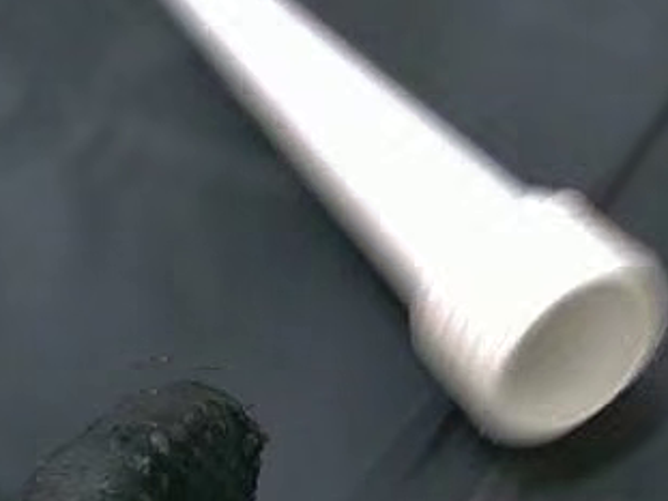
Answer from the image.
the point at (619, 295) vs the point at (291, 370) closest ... point at (619, 295)
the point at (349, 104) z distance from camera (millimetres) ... 310
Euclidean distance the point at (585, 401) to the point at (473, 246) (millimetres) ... 51
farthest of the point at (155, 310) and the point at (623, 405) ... point at (155, 310)
